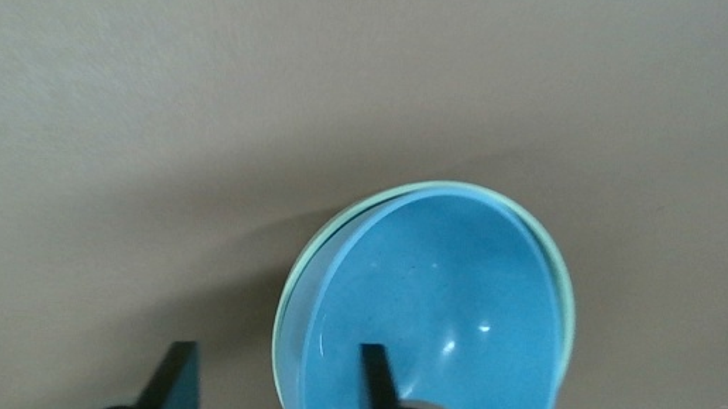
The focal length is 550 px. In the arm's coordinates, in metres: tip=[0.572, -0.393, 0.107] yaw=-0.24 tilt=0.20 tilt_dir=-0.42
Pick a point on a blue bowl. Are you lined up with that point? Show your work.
Blue bowl: at (449, 346)
Where the gripper would land: (249, 270)
Offset right in the picture ≈ 0.096 m
Offset up in the picture ≈ -0.042 m
Picture right, in the arm's axes = (cos(yaw), sin(yaw)) = (cos(-0.24), sin(-0.24)) = (0.971, -0.238)
Picture up, in the arm's axes = (-sin(yaw), cos(yaw)) = (0.238, 0.971)
Move = offset right × picture right + offset up × picture up = 0.096 × (0.971, -0.238) + (-0.042) × (0.238, 0.971) = (0.083, -0.064) m
New position = tip + move = (0.572, -0.393) + (0.083, -0.064) = (0.655, -0.457) m
Distance to move = √(0.083² + (-0.064)²) = 0.105 m
Lined up (within 0.02 m)? 0.105 ≥ 0.02, so no
